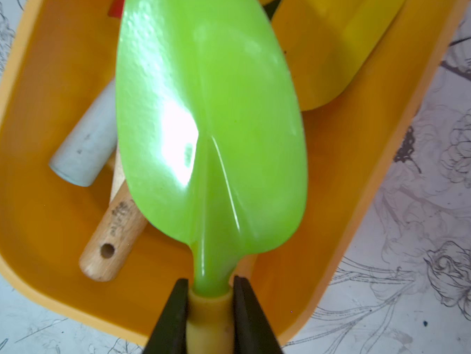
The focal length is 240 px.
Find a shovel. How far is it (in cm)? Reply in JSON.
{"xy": [208, 96], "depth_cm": 7.3}
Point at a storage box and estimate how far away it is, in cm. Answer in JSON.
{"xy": [33, 228], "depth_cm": 12.1}
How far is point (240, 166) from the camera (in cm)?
7.7
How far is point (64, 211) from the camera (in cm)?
14.0
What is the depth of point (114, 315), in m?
0.12
